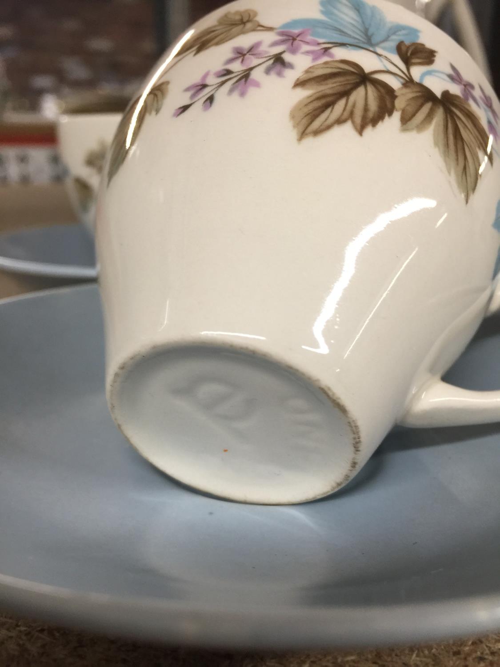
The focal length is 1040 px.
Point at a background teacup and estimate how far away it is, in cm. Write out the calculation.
Pixel: (86, 145)
Endpoints: (80, 220), (93, 90)
Span in pixels = sqrt((93 - 80)^2 + (220 - 90)^2) = 131 px
Real span ≈ 5.8 cm
Distance from the camera = focal length * real span / span in pixels = 1040 * 5.8 / 131 = 46.0 cm
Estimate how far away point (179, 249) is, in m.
0.264
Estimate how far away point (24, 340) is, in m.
0.347
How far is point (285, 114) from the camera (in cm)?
26.8
